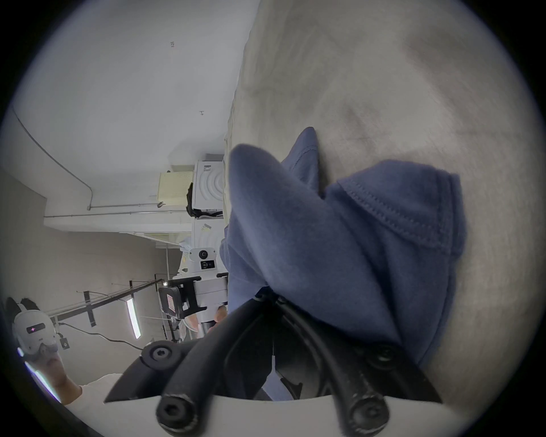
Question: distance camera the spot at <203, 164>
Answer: 1.61 meters

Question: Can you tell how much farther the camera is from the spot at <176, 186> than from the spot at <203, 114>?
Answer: 0.58 meters

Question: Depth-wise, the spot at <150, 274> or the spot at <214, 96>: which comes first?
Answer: The spot at <214, 96>

